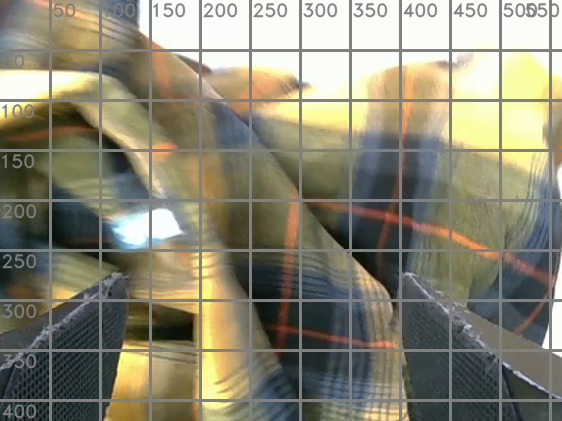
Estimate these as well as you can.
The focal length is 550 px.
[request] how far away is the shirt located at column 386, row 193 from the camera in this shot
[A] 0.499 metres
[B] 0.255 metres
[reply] [B] 0.255 metres
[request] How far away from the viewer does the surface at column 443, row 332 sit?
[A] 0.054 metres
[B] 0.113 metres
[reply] [B] 0.113 metres
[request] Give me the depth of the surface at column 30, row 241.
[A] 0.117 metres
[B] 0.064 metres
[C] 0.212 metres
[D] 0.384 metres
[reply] [C] 0.212 metres
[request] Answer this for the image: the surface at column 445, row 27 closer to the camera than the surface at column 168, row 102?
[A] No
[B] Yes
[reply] [A] No
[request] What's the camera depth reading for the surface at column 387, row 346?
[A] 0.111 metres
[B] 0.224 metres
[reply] [B] 0.224 metres
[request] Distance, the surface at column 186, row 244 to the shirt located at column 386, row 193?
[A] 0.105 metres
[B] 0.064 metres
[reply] [A] 0.105 metres
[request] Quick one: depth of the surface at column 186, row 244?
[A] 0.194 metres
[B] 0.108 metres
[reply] [A] 0.194 metres
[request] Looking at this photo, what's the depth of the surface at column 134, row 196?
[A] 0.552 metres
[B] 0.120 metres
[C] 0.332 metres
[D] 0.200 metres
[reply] [D] 0.200 metres
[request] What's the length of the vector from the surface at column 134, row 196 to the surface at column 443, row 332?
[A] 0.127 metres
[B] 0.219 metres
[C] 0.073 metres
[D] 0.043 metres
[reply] [A] 0.127 metres
